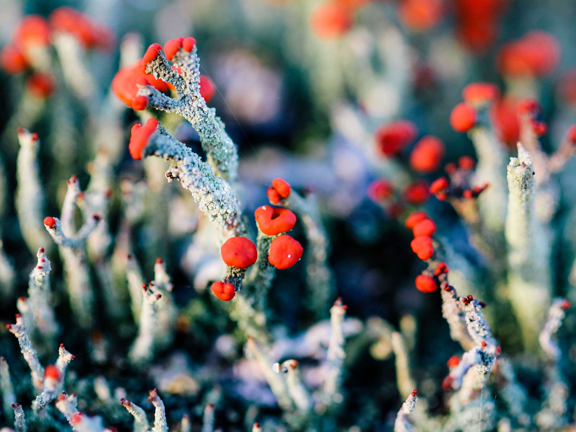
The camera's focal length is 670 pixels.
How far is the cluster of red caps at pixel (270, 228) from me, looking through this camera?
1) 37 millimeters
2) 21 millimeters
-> 1) 37 millimeters
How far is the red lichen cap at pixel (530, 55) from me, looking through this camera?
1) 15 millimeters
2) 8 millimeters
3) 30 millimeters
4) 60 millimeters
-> 4) 60 millimeters
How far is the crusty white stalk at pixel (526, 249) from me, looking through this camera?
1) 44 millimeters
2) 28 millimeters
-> 1) 44 millimeters
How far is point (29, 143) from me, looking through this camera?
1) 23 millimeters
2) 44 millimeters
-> 2) 44 millimeters
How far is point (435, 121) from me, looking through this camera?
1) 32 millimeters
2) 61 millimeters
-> 2) 61 millimeters
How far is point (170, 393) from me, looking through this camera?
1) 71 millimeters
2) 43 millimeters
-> 2) 43 millimeters
